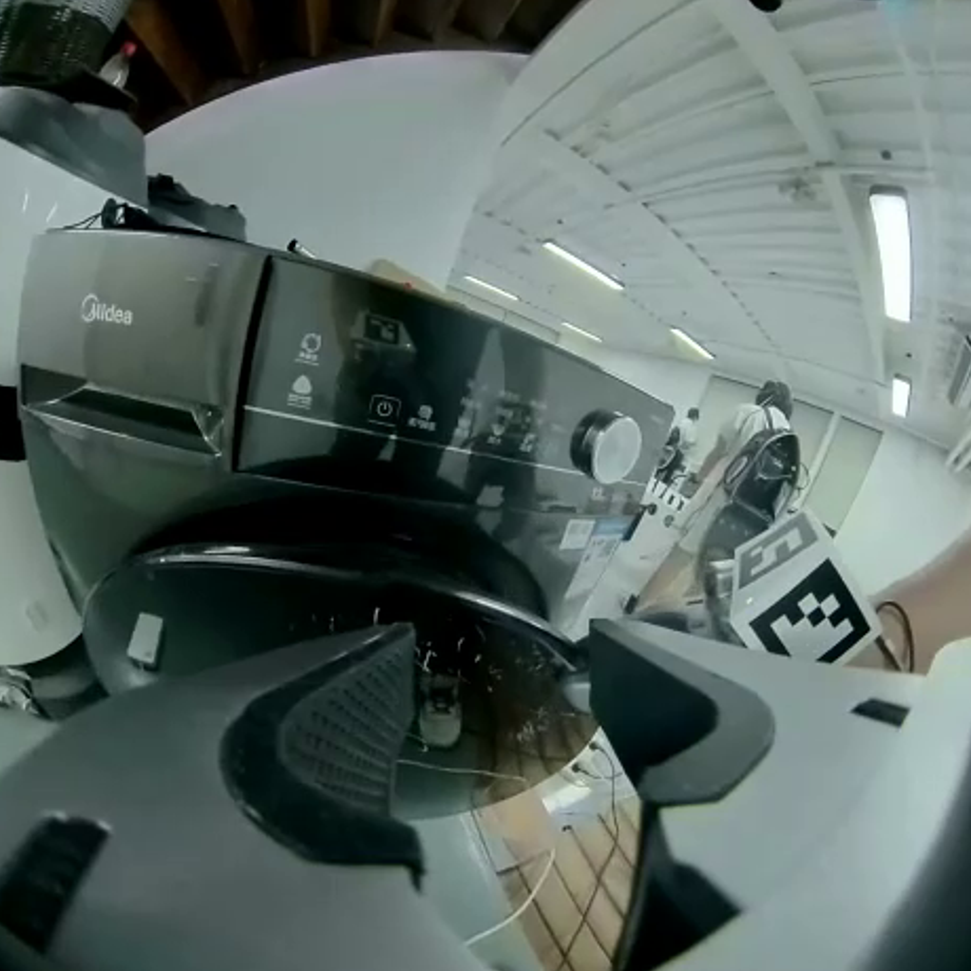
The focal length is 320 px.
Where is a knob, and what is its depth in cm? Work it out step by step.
Pixel: (604, 452)
Edge pixels: (592, 475), (622, 415)
Apparent span = √((622 - 592)² + (475 - 415)²) = 67 px
True span ≈ 5.9 cm
Distance = focal length × true span / apparent span = 320 × 5.9 / 67 = 28.2 cm
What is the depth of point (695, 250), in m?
2.519
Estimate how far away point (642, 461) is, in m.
0.328
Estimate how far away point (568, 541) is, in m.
0.317
